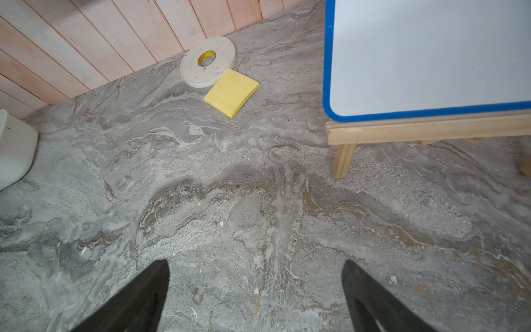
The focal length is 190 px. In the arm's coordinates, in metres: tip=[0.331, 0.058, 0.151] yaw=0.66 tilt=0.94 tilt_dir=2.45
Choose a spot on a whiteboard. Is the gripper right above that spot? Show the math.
Whiteboard: pixel (430, 57)
Spot straight below the gripper: (289, 263)
Error right in the picture: about 0.124 m
Error up in the picture: about 0.128 m
Picture right, in the arm's axes = (cos(yaw), sin(yaw)) = (cos(0.66), sin(0.66)) = (0.790, 0.613)
Picture up, in the arm's axes = (-sin(yaw), cos(yaw)) = (-0.613, 0.790)
Move = error right * picture right + error up * picture up = 0.124 * (0.790, 0.613) + 0.128 * (-0.613, 0.790) = (0.019, 0.177) m
New position = tip + move = (0.331, 0.058) + (0.019, 0.177) = (0.350, 0.235) m
Length of the move = sqrt(0.019^2 + 0.177^2) = 0.178 m
Lined up (within 0.02 m)? 0.178 >= 0.02, so no
